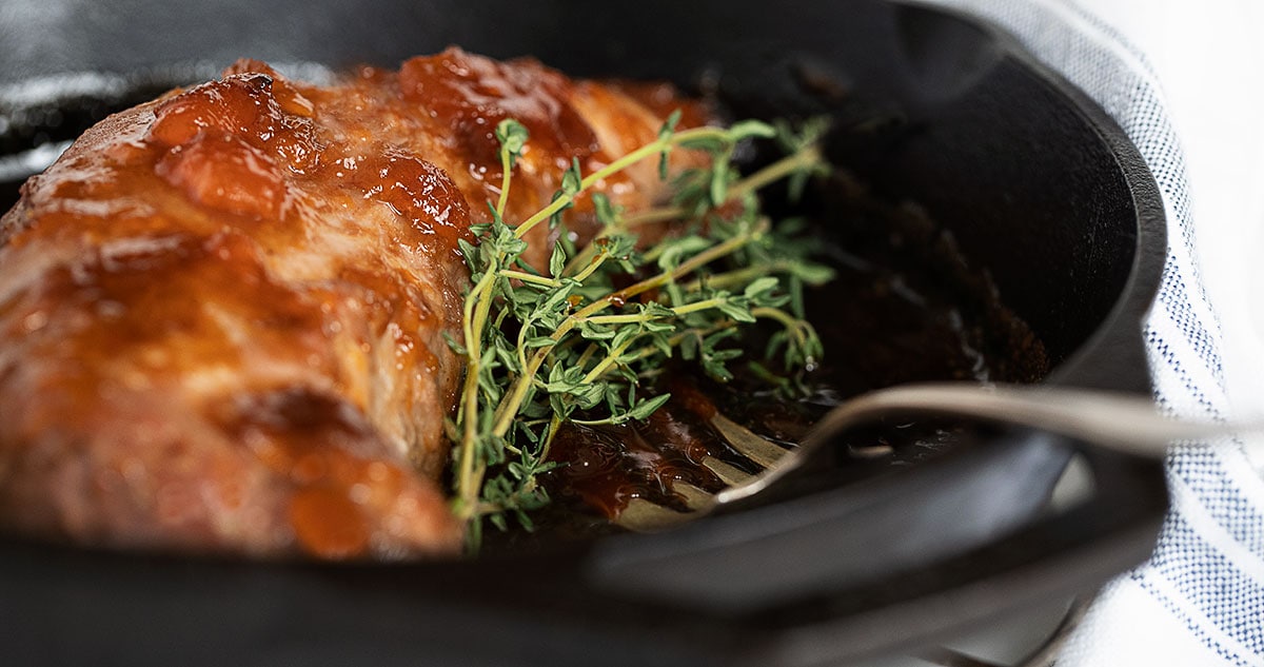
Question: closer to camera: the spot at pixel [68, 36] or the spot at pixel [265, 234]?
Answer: The spot at pixel [265, 234].

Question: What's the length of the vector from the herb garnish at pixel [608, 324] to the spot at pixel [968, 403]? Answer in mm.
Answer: 77 mm.

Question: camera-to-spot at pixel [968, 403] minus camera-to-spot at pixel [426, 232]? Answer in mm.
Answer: -52 mm.

